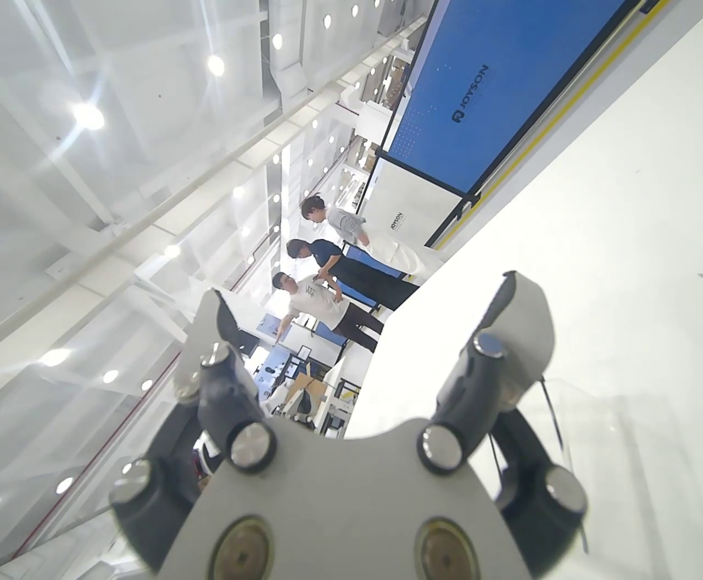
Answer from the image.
The z-distance from the camera to the spot at pixel column 517, row 89 is 1.78 m.
Measured from the camera, the farther of the spot at pixel column 483, row 173 and the spot at pixel column 487, row 53 is the spot at pixel column 483, row 173.
The spot at pixel column 78, row 325 appears at a camera distance of 2.30 m.
The distance between the lens and the spot at pixel column 113, row 154 is 2.38 m.
Out of the spot at pixel column 618, row 27 and the spot at pixel column 642, row 153, the one further from the camera is the spot at pixel column 618, row 27.
Straight-line distance, the spot at pixel column 78, row 325 to the spot at pixel column 517, row 89: 4.23 m.
